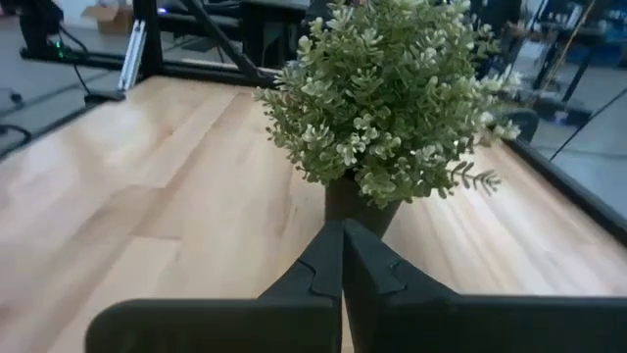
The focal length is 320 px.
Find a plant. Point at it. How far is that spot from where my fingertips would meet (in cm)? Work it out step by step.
Where the fingertips would meet: at (341, 232), depth ≈ 10.9 cm
Plant: at (393, 88), depth ≈ 21.5 cm
Ahead = object depth − fingertip depth = 21.5 − 10.9 = 10.6 cm
Right of the fingertips ≈ 4.5 cm
Down from the fingertips ≈ -7.9 cm
Distance = √(ahead² + right² + down²) = √(10.6² + 4.5² + (-7.9)²) = 14.0 cm
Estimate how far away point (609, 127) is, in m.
3.686
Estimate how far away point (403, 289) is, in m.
0.061
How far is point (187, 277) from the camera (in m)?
0.259
